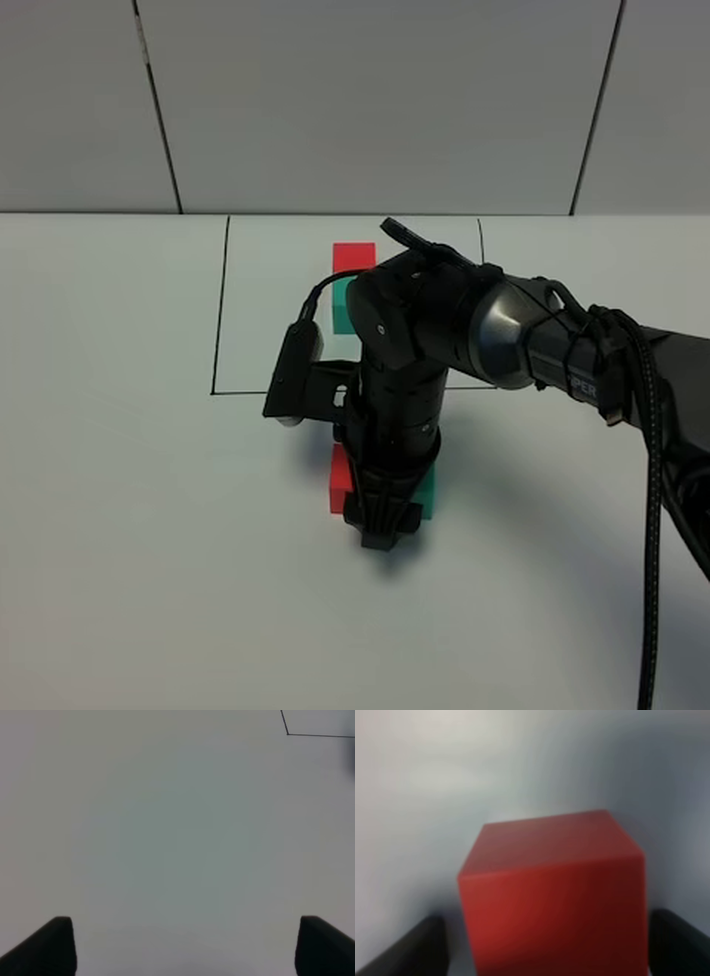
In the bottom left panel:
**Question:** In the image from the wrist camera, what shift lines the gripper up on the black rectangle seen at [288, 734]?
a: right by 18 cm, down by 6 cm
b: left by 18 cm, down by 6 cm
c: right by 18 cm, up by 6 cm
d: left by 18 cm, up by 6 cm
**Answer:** c

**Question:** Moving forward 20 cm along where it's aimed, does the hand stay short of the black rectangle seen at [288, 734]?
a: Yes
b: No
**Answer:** a

